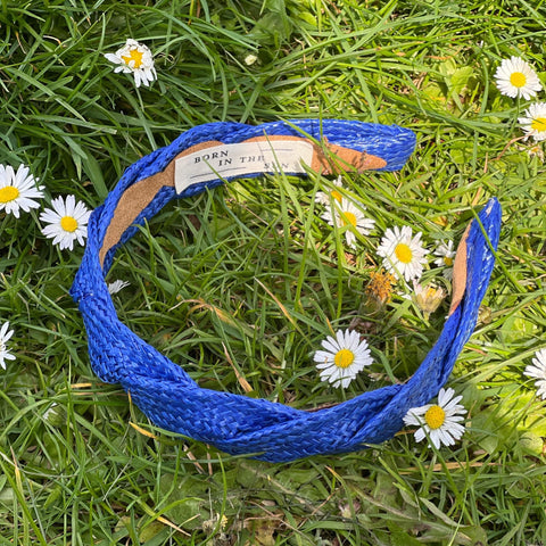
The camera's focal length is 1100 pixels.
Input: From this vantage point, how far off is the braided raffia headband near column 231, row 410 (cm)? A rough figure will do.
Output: 38
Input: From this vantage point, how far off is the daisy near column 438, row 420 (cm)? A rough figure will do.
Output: 39
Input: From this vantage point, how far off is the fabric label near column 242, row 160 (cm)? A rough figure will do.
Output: 44
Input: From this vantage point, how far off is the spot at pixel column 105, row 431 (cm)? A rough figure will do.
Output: 39
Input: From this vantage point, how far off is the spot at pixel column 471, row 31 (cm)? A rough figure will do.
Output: 48
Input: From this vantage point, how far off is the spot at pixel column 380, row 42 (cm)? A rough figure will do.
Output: 47
